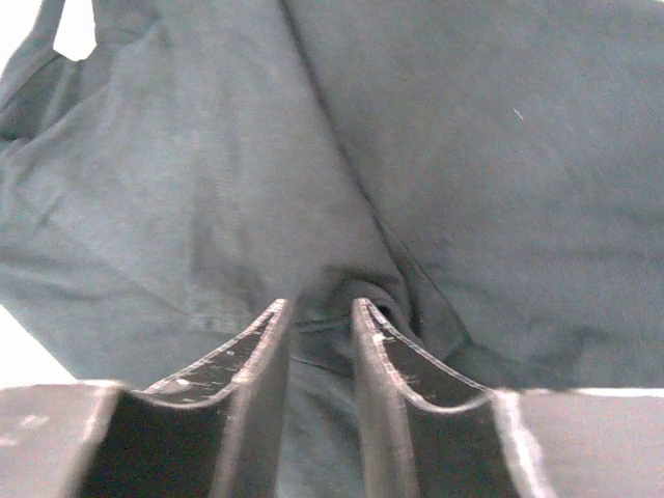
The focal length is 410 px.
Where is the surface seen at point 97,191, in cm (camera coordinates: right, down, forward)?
(-11.3, -2.9, 19.4)

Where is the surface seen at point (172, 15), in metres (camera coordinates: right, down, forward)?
(-0.076, -0.114, 0.193)

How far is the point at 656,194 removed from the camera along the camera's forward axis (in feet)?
0.425

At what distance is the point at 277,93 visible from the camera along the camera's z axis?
17.3cm

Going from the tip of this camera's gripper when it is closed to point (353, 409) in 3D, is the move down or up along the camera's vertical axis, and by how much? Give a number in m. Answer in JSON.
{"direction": "down", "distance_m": 0.039}

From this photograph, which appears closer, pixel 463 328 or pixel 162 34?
pixel 463 328

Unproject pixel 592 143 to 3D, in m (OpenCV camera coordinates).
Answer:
(0.088, -0.037, 0.136)

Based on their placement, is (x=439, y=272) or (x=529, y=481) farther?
(x=439, y=272)

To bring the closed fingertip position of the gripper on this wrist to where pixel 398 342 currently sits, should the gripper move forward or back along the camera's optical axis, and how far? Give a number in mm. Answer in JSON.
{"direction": "back", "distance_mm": 48}

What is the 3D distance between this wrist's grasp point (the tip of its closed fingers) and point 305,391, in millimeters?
35

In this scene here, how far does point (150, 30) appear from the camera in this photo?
196 mm

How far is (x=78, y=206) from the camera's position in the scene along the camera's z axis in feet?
0.639

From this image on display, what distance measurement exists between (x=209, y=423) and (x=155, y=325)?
154mm

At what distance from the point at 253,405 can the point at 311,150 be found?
120 millimetres

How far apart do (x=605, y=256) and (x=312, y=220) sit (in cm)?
10.3

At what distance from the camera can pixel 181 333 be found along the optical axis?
0.176 m

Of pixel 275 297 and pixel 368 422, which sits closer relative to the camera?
pixel 368 422

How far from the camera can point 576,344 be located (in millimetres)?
132

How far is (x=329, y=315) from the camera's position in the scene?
0.157 meters

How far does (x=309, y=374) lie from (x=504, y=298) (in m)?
0.077

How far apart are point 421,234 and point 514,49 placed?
0.075m

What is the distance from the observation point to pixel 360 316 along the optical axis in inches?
4.87

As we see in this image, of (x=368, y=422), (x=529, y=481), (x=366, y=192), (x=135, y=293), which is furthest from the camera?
(x=135, y=293)

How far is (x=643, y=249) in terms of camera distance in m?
0.129

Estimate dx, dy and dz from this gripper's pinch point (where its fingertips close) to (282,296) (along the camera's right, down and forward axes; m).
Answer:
(-0.016, -0.003, 0.014)

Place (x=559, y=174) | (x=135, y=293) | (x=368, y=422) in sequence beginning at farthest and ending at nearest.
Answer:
(x=135, y=293)
(x=559, y=174)
(x=368, y=422)

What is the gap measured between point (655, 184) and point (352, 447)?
13.7 cm
